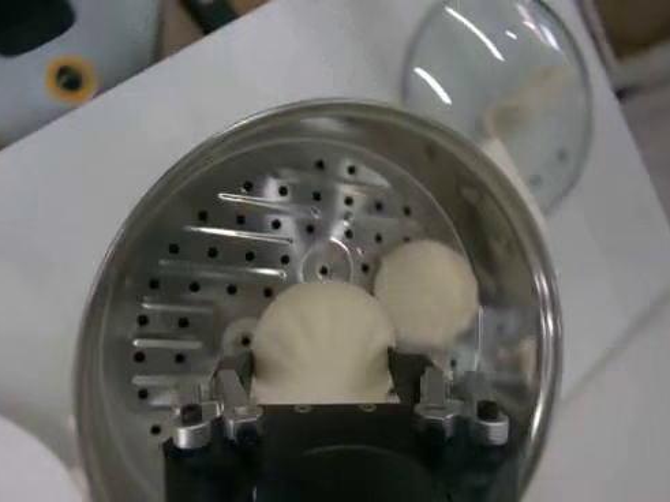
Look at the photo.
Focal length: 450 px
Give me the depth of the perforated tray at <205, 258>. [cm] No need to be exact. Roughly 29 centimetres
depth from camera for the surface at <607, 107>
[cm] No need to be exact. Roughly 64 centimetres
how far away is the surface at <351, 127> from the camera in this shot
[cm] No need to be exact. Roughly 30 centimetres
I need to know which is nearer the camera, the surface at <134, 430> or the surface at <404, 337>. The surface at <134, 430>
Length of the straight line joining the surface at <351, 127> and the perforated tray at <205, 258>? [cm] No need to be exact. Roughly 13 centimetres
